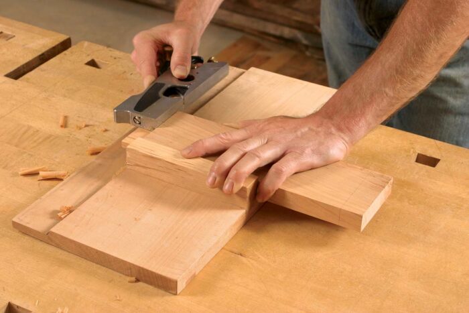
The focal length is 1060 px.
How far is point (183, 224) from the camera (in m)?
1.14
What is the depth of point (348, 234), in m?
1.18
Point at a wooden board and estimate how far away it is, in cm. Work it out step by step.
Location: (196, 210)
Endpoints: (89, 259), (333, 90)
Apparent span = sqrt((333 - 89)^2 + (259 - 90)^2) = 297 px
True span ≈ 31.9 cm
Depth = focal length * true span / apparent span = 1060 * 31.9 / 297 = 113.9 cm
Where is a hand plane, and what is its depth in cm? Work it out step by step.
Location: (170, 94)
Endpoints: (115, 121), (226, 64)
Apparent span = sqrt((226 - 115)^2 + (121 - 64)^2) = 125 px
True span ≈ 15.5 cm
Depth = focal length * true span / apparent span = 1060 * 15.5 / 125 = 131.4 cm
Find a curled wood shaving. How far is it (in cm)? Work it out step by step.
Location: (52, 175)
Endpoints: (38, 176), (68, 174)
Apparent span = sqrt((68 - 38)^2 + (176 - 174)^2) = 30 px
True span ≈ 3.4 cm
Depth = focal length * true span / apparent span = 1060 * 3.4 / 30 = 120.1 cm
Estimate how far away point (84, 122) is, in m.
1.34
